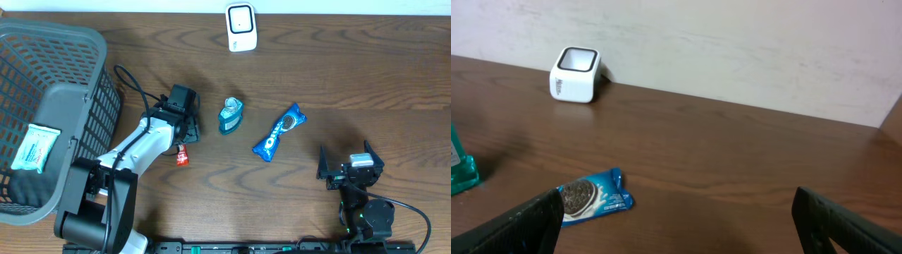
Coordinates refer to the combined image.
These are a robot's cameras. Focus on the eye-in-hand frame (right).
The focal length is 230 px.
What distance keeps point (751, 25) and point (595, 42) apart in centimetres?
37.2

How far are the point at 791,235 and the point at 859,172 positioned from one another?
0.828 ft

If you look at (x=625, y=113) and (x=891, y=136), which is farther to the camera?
(x=891, y=136)

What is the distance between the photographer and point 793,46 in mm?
538

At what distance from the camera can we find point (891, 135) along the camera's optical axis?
1.930 ft

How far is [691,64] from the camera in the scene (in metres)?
0.57

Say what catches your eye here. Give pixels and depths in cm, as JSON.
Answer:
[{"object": "scanner", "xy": [576, 74], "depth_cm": 46.1}]

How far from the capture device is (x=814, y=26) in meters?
0.51

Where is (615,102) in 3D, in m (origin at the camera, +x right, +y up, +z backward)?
(-0.133, 0.052, -0.515)

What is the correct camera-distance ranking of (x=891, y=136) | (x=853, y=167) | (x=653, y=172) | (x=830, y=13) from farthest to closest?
(x=891, y=136) > (x=830, y=13) > (x=853, y=167) > (x=653, y=172)

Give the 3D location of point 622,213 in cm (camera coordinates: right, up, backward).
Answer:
(-6.3, -10.6, -27.5)

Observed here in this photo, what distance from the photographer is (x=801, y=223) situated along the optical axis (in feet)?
0.30

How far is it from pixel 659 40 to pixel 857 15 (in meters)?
0.45

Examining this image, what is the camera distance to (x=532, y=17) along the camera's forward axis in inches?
21.39

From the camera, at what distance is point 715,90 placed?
60.4 centimetres

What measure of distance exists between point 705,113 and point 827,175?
0.27 metres

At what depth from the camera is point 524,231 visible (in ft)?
0.23

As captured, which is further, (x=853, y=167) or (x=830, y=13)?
(x=830, y=13)
